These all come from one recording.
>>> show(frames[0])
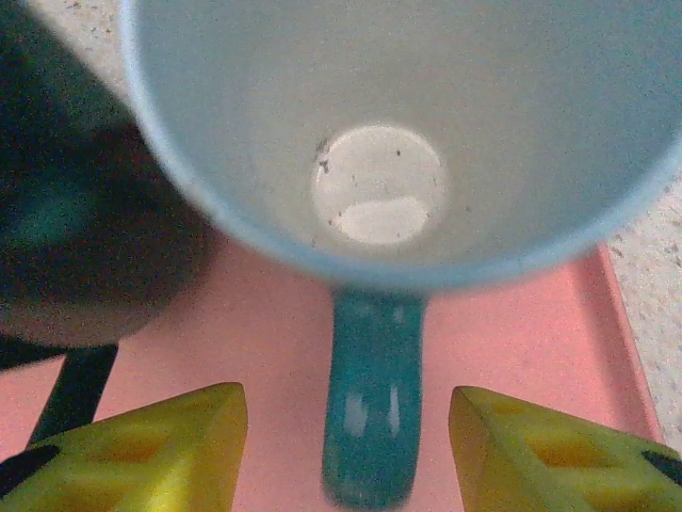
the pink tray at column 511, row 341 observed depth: 14.7cm
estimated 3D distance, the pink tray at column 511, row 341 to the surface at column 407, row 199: 6.3cm
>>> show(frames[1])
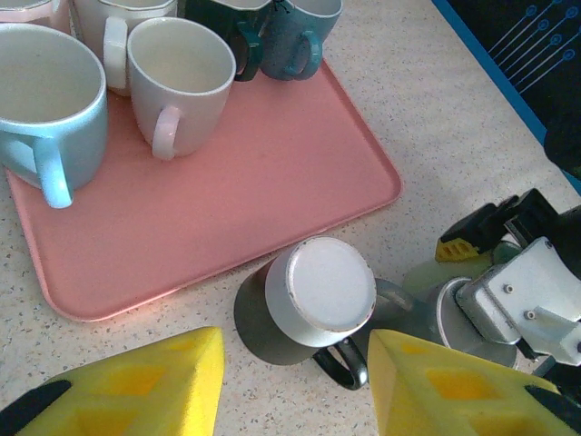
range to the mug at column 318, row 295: 22.8cm
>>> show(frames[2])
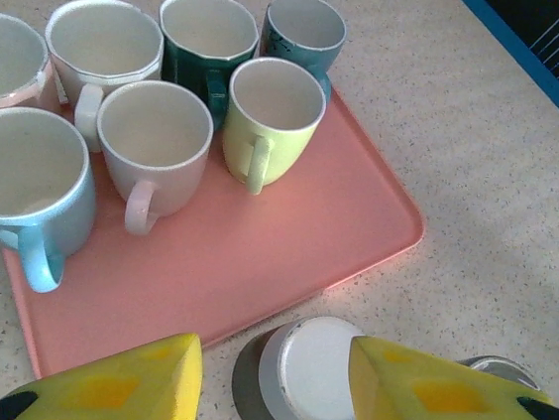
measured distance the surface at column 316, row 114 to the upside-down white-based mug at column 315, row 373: 20.2cm
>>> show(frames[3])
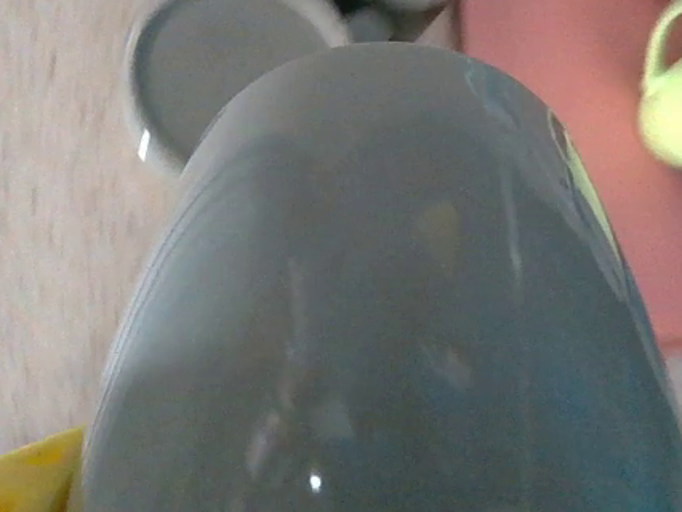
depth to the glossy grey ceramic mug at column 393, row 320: 6.4cm
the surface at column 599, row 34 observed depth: 36.0cm
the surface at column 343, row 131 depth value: 8.1cm
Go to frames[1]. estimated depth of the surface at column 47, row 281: 26.0cm
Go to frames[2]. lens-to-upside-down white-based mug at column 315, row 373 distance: 22.6cm
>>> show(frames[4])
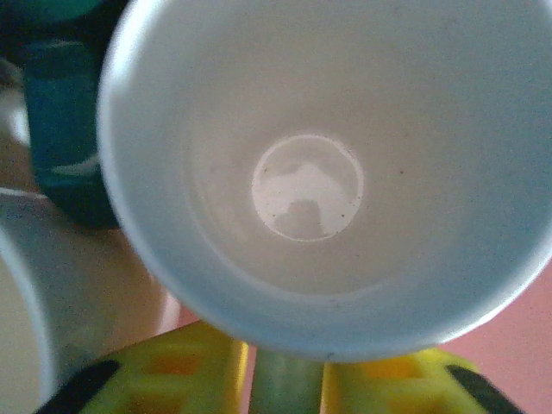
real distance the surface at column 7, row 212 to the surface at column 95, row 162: 1.9cm
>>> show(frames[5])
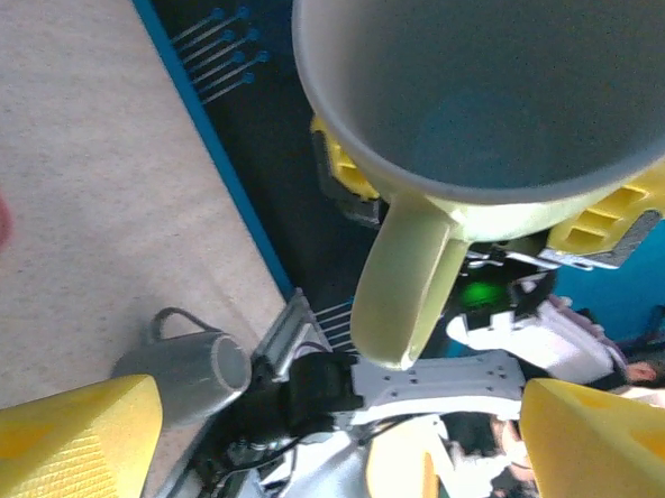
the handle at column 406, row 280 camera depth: 8.6cm
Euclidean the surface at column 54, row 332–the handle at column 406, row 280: 36.0cm
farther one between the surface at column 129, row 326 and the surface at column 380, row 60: the surface at column 129, row 326
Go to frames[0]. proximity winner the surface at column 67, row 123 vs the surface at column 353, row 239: the surface at column 67, row 123
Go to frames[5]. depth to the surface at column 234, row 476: 46.1cm
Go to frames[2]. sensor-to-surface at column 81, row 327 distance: 29.0cm
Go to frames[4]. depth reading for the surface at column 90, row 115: 6.2cm
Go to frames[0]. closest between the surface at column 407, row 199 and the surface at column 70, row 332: the surface at column 70, row 332
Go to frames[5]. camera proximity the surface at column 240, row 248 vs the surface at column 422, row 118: the surface at column 422, row 118
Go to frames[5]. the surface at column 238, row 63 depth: 71.2cm
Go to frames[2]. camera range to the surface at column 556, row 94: 65.0cm
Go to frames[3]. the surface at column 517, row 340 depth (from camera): 6.5cm
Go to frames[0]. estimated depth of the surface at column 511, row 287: 15.0cm
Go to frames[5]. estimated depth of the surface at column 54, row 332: 35.0cm
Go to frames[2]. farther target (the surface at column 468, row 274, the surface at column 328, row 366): the surface at column 468, row 274
